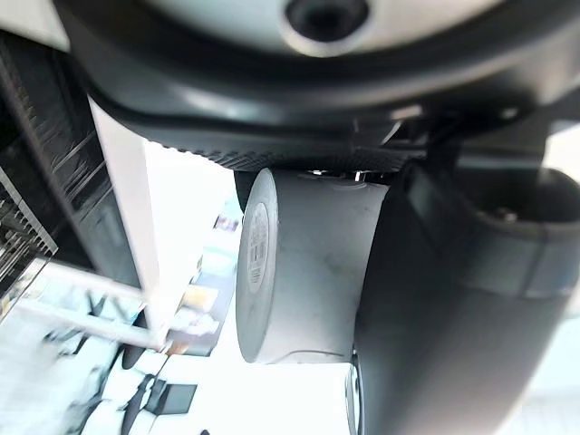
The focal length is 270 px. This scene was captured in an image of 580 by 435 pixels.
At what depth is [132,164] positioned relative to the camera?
27.0cm

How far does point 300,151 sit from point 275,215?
0.02 metres

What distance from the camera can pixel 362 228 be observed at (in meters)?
0.07

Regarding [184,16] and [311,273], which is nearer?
[184,16]

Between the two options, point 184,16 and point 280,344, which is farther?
point 280,344

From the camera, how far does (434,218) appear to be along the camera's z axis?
46mm

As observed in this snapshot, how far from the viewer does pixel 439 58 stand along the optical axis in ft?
0.14

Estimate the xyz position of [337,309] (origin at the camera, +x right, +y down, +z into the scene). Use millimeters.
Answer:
(9, 20, 69)

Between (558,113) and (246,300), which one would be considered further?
(246,300)

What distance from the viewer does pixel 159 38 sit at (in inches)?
1.70

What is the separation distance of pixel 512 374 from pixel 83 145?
42.8 centimetres

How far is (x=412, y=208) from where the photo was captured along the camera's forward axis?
5.0cm

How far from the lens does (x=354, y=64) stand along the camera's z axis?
0.143ft

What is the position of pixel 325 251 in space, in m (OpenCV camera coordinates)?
(0.006, 0.005, 0.071)

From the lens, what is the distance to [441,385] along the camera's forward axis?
52 mm

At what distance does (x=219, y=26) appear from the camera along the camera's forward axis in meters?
0.04

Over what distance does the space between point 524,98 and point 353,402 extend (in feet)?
0.25

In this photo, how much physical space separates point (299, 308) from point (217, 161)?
0.05m

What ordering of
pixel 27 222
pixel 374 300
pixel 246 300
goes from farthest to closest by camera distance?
pixel 27 222
pixel 246 300
pixel 374 300

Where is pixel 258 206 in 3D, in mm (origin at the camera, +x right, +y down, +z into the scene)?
(-14, -8, 89)

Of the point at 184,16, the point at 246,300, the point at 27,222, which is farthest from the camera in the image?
the point at 27,222

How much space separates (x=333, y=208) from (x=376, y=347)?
0.121 feet

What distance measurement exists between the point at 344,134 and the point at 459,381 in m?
0.05
